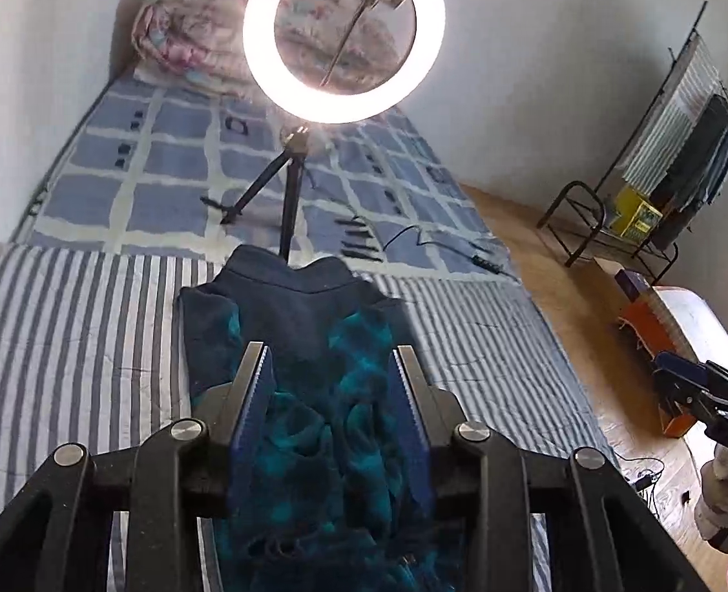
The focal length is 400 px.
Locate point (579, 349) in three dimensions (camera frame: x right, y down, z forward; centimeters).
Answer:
(96.5, 25.5, 160.3)

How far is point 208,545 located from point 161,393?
0.561 ft

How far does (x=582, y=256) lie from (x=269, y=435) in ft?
7.756

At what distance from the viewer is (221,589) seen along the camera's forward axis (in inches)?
10.17

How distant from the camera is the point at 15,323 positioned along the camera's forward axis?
323 mm

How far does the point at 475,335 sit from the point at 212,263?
1.538 feet

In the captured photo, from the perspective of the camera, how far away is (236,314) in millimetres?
456

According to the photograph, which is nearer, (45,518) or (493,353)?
(45,518)

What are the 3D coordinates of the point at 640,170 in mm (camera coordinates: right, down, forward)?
(1724, -709, 1944)

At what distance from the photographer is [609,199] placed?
2.171 meters

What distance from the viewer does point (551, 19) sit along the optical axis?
133.4cm

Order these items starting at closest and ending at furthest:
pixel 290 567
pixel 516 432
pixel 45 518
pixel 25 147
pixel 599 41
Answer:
pixel 45 518 → pixel 290 567 → pixel 25 147 → pixel 516 432 → pixel 599 41

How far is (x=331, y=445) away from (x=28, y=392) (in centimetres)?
31.8

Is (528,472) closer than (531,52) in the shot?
Yes

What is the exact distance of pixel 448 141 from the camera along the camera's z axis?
1727mm

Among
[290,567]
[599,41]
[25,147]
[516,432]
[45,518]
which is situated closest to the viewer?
[45,518]

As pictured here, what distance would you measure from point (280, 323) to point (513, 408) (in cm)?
41.5

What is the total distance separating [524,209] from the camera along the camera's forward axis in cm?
226.9

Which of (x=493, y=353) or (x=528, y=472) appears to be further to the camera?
(x=493, y=353)

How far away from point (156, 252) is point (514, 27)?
165.4cm

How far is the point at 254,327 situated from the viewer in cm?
46.3

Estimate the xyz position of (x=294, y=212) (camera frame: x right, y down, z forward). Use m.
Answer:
(-0.105, -0.125, 0.591)

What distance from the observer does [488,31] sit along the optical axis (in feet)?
4.384
